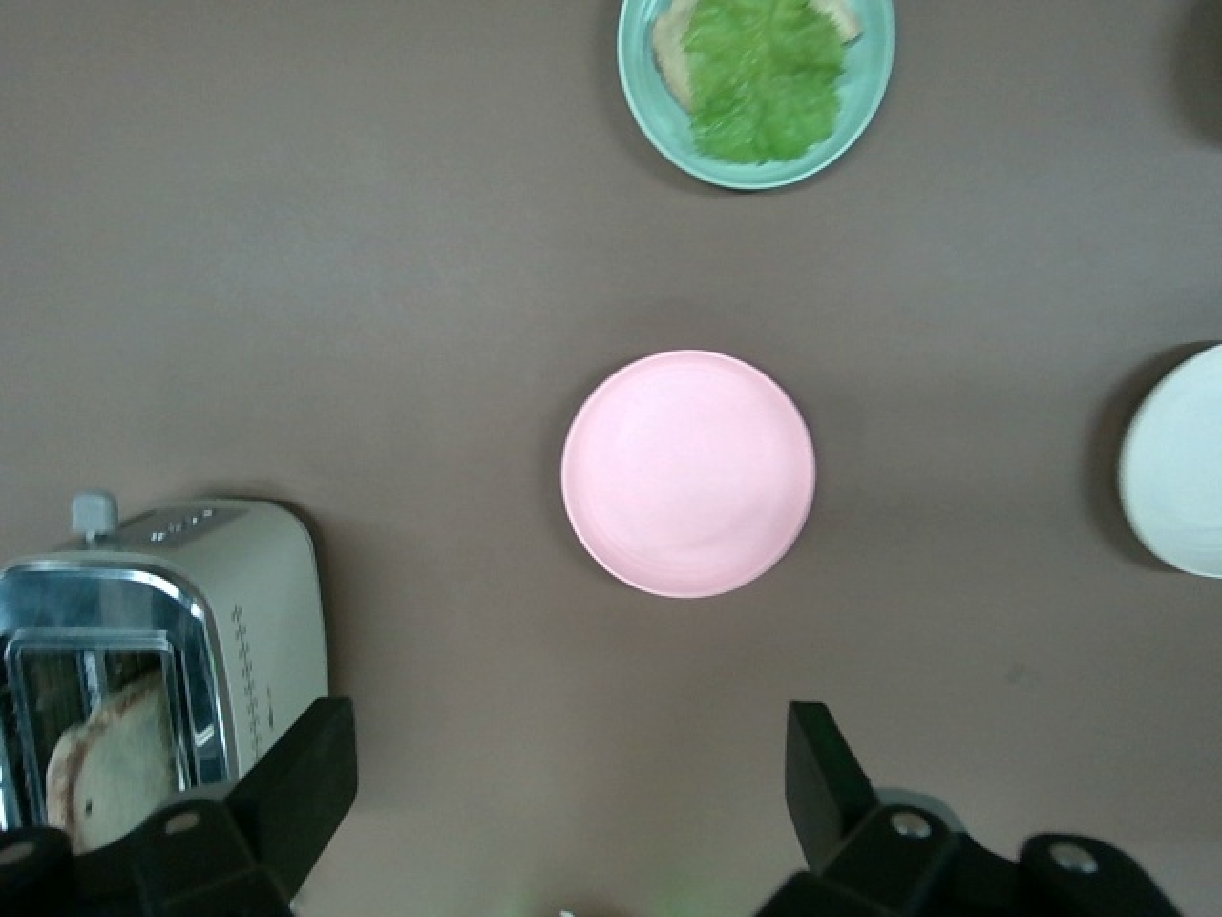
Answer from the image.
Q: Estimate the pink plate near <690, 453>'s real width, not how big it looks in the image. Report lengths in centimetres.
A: Around 20.1 centimetres.
